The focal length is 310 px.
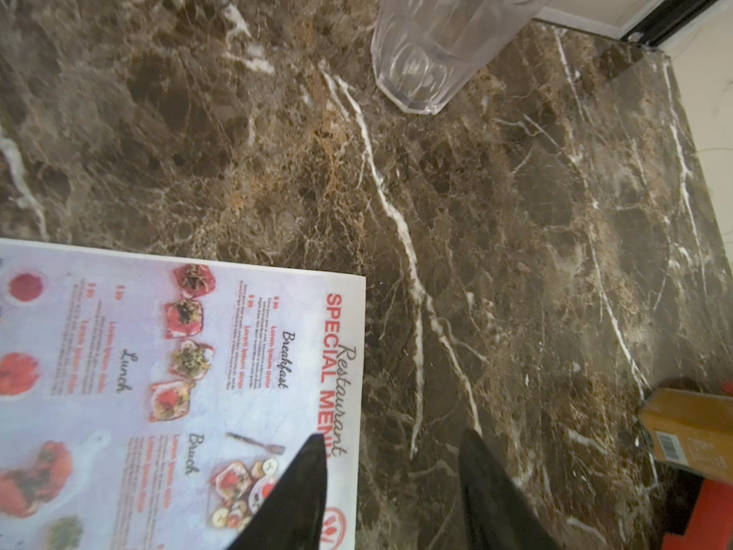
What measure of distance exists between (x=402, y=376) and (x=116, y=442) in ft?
0.455

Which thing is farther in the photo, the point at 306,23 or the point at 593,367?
the point at 593,367

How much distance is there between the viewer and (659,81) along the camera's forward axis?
328 mm

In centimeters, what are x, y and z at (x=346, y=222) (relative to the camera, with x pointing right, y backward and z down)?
(-1.2, -19.2, -3.1)

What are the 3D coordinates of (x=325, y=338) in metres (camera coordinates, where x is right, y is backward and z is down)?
(-0.022, -0.176, 0.033)

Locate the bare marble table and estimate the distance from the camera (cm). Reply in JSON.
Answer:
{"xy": [524, 239], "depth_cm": 23.1}

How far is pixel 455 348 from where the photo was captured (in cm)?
19.9

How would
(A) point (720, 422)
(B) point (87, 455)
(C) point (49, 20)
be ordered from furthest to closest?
(A) point (720, 422) > (C) point (49, 20) > (B) point (87, 455)

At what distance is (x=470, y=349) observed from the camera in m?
0.202

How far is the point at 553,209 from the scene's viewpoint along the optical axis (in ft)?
0.806

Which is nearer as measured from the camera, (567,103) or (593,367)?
(593,367)

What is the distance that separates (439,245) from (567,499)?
18.9 cm

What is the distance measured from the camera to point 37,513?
136 mm

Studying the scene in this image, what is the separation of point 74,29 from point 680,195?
50.8 centimetres

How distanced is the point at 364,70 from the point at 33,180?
186 mm

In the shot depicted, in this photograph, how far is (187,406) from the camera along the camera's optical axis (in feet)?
0.505

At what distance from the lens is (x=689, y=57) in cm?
35.3

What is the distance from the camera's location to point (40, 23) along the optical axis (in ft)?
0.539
